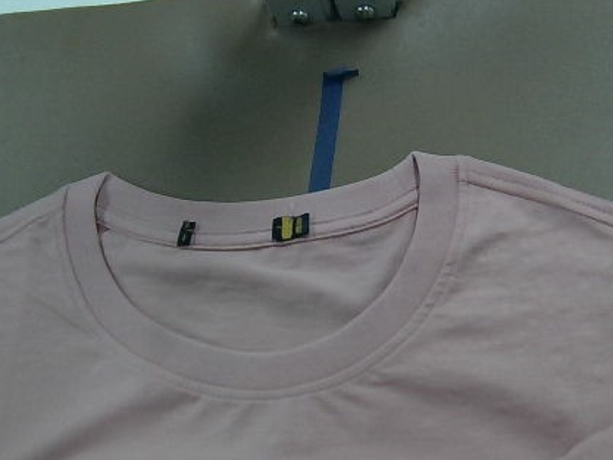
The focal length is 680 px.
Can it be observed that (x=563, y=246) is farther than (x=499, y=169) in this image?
No

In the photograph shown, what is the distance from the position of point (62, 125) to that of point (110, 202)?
0.06 meters

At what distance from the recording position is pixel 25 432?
29.1 centimetres

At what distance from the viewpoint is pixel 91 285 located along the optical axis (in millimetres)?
316

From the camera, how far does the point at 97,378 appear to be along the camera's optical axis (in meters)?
0.29

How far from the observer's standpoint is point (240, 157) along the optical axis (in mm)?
328

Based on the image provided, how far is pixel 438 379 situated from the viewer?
0.26 meters

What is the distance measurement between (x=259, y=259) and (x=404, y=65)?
11.7 cm

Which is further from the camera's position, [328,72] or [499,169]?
[328,72]

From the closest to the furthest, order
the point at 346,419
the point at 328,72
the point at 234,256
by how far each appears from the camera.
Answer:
the point at 346,419, the point at 234,256, the point at 328,72

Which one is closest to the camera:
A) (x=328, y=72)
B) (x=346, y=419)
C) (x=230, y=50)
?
(x=346, y=419)

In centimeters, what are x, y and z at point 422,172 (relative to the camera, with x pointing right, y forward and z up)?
(5.1, 29.8, 2.5)

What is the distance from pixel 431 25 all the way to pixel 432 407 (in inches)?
7.31

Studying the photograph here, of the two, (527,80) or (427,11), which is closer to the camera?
(527,80)

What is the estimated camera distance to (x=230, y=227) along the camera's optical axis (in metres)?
0.31

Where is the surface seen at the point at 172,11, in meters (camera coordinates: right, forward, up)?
(-0.073, 0.383, 0.120)

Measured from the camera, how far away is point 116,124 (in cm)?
35.6

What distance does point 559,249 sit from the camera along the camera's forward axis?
27.0cm

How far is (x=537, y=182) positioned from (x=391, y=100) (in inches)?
3.13

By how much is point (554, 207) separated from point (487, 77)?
0.07 m

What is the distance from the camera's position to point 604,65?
302mm

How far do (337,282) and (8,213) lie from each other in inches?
6.94

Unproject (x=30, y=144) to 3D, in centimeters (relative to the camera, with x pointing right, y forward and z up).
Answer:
(-14.4, 36.4, 4.4)
